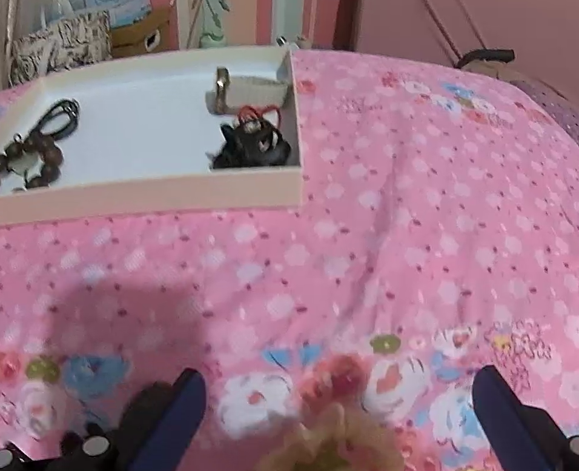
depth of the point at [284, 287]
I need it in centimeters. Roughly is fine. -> roughly 22 cm
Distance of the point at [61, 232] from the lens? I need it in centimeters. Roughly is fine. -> roughly 25 cm
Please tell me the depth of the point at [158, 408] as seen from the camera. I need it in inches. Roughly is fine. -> roughly 3 in
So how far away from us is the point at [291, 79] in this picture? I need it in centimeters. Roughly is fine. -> roughly 34 cm
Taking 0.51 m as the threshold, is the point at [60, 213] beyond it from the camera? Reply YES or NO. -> NO
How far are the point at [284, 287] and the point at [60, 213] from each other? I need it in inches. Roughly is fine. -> roughly 7 in
